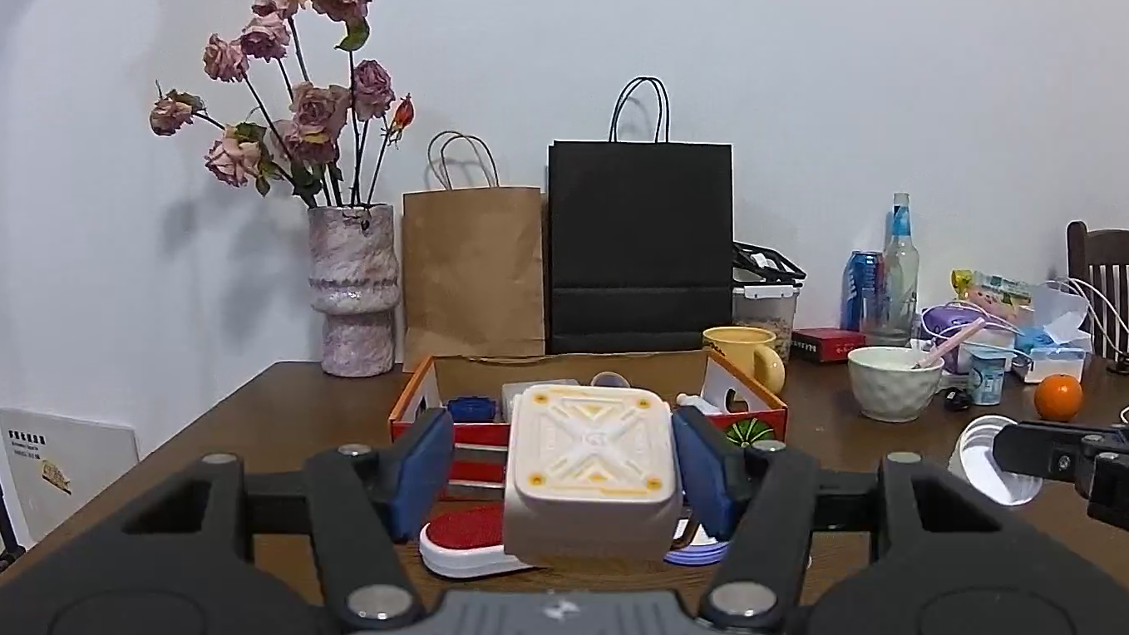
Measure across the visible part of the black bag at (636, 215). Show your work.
Physical size ~ 25.3 cm
Edges: (549, 215), (732, 215)
Size in the image = 732 - 549 = 183 px
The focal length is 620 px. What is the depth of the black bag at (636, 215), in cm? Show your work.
Depth = focal length * physical size / size in the image = 620 * 25.3 / 183 = 85.7 cm
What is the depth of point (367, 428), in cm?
63.9
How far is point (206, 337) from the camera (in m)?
0.92
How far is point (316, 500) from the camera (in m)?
0.08
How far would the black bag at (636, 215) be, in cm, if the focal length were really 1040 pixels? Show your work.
Depth = focal length * physical size / size in the image = 1040 * 25.3 / 183 = 143.8 cm
